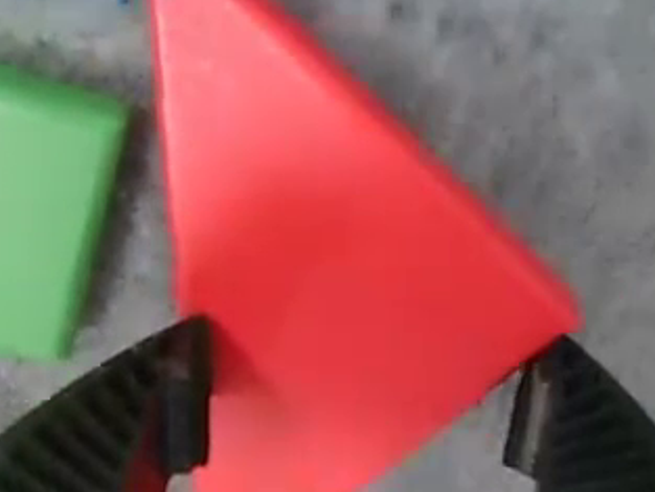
the red triangle located at (291, 199) observed depth (centimeters): 11
depth reading for the point at (352, 432) (centimeters): 12
closest between the point at (524, 130) and the point at (480, 474): point at (524, 130)
Distance (the red triangle located at (291, 199), the point at (224, 7)) (centimeters): 2
depth to the point at (641, 86) (centimeters): 12
